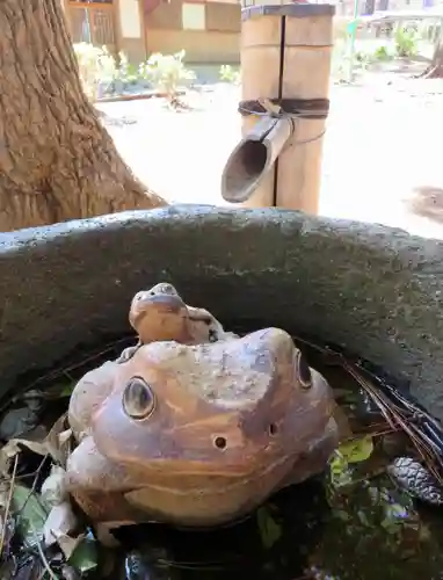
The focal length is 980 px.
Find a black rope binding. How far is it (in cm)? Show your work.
Pixel: (289, 108)
Edges: (238, 108), (328, 108)
Size in the image = 328 - 238 = 90 px
Real size ≈ 11.6 cm
Depth = focal length · real size / size in the image = 980 · 11.6 / 90 = 126.3 cm
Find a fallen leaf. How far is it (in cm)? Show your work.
Pixel: (28, 513)
Edges: (21, 485), (34, 543)
Size in the image = √((34 - 21)² + (543 - 485)²) = 59 px
Real size ≈ 5.0 cm
Depth = focal length · real size / size in the image = 980 · 5.0 / 59 = 83.1 cm
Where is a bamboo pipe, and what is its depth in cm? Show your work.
Pixel: (255, 154)
Edges: (227, 201), (280, 111)
Size in the image = √((280 - 227)² + (201 - 111)²) = 104 px
Real size ≈ 12.6 cm
Depth = focal length · real size / size in the image = 980 · 12.6 / 104 = 118.7 cm
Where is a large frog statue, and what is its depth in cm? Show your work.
Pixel: (196, 420)
Edges: (71, 455), (328, 388)
Size in the image = √((328 - 71)² + (455 - 388)²) = 266 px
Real size ≈ 19.1 cm
Depth = focal length · real size / size in the image = 980 · 19.1 / 266 = 70.4 cm
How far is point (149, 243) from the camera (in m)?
0.959
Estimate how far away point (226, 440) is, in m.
0.658
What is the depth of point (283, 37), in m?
1.202
